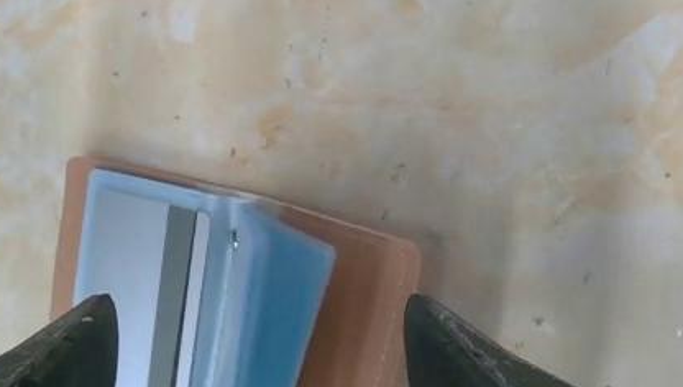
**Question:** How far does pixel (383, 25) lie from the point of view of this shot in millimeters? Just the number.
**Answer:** 224

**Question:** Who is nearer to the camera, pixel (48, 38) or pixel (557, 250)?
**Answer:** pixel (557, 250)

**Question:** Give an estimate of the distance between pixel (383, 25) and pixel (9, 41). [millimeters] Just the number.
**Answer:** 177

